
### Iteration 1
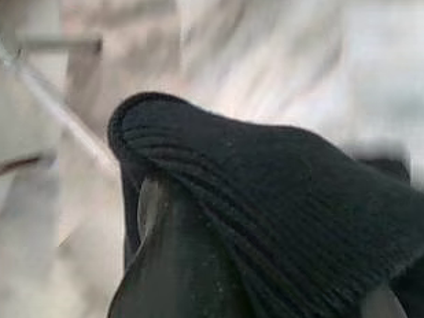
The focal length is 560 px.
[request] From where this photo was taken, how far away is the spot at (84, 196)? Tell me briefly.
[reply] 43.0 inches or so.

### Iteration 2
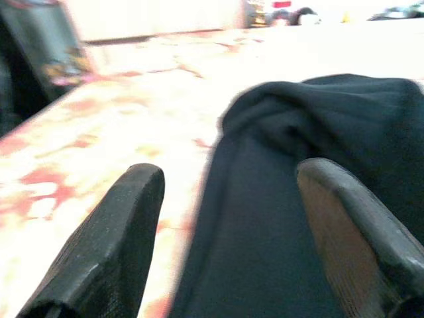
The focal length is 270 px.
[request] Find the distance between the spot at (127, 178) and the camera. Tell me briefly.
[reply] About 3.3 inches from the camera.

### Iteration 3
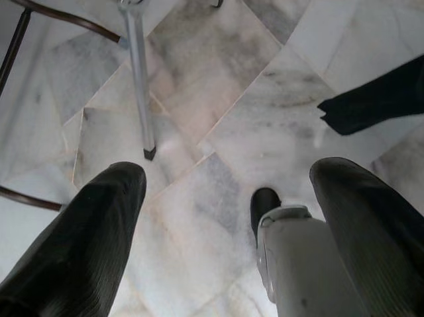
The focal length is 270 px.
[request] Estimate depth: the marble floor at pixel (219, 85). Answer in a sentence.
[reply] That's 26.3 inches.
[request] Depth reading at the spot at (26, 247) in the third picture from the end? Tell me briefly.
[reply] Depth: 44.2 inches.

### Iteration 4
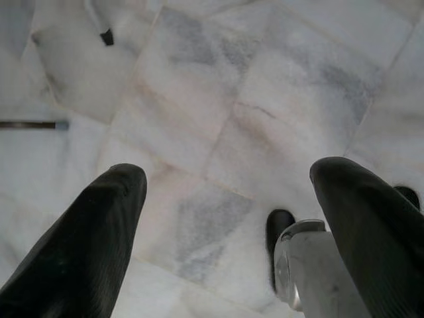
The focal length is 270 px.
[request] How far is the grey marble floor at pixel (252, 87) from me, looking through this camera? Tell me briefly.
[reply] Roughly 24.5 inches from the viewpoint.
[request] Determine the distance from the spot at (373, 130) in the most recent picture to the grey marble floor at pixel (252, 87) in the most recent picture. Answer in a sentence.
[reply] It's about 11.2 inches.
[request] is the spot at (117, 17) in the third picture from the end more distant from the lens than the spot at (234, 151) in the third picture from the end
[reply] yes
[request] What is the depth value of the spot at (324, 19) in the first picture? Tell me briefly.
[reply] Close to 37.8 inches.
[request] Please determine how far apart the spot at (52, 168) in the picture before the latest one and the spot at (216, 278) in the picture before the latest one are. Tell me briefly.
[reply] Looks like 19.7 inches.
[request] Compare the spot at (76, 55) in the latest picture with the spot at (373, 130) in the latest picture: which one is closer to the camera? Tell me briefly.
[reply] The spot at (373, 130) in the latest picture, it seems.
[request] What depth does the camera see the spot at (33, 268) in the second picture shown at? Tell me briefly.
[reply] Depth: 7.8 inches.
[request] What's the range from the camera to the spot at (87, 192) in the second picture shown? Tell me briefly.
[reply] 10.2 inches from the camera.
